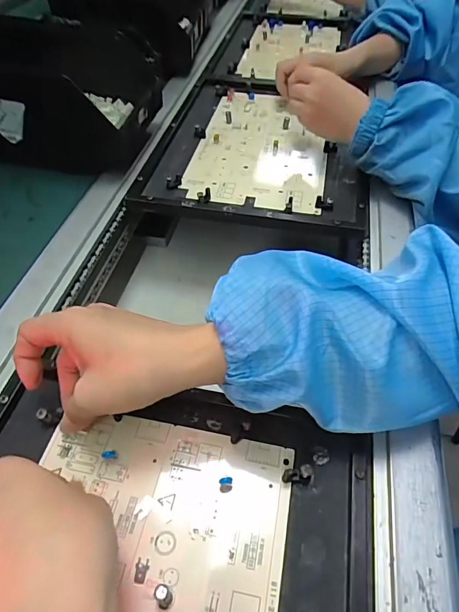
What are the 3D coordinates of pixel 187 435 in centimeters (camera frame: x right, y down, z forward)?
(-3.1, 9.5, 30.1)

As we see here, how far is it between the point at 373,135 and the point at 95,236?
0.316m

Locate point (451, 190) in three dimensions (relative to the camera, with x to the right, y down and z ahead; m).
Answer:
(0.228, -0.119, 0.422)

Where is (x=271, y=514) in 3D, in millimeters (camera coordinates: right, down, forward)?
(28, 136, 268)

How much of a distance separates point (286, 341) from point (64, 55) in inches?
19.99

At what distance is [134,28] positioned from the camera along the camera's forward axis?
0.597 meters

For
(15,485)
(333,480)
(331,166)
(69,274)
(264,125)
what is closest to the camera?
(15,485)

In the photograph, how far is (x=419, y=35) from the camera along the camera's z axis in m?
0.609

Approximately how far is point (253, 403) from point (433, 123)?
0.338 m

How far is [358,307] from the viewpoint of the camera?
10.35 inches

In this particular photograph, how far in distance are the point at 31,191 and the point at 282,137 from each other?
1.082 feet

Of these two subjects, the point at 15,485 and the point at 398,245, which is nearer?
the point at 15,485

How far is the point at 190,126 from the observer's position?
579 mm

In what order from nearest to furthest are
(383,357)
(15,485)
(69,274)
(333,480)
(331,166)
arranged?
(15,485)
(383,357)
(333,480)
(69,274)
(331,166)

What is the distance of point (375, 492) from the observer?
272mm

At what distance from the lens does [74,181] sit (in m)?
0.493

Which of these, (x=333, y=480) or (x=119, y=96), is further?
(x=119, y=96)

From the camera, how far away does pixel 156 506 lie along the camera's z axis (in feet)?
0.886

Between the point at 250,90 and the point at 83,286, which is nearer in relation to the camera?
the point at 83,286

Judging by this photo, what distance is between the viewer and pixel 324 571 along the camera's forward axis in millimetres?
248

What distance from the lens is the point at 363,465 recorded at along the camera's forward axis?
11.21 inches

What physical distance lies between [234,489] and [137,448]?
0.245 feet

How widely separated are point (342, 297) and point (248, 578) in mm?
182
